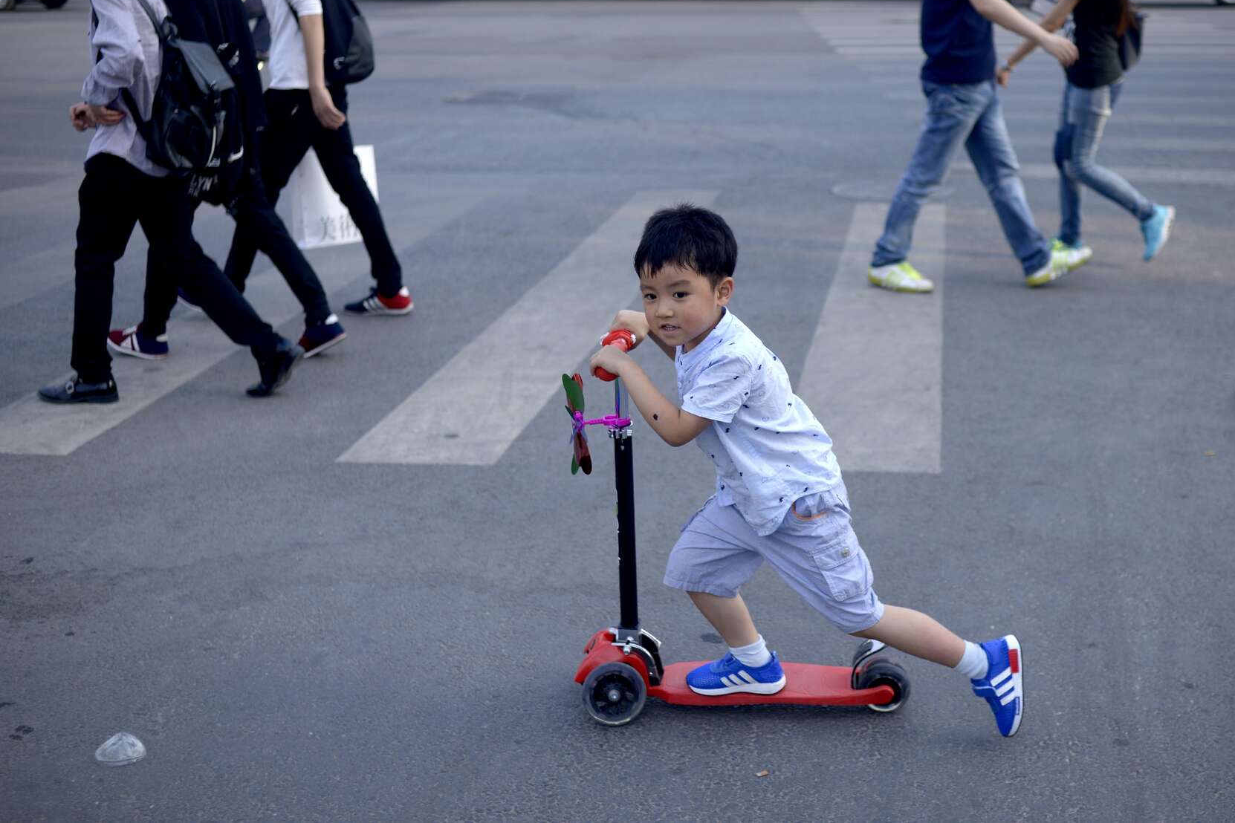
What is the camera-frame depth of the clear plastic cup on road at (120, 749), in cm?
338.9
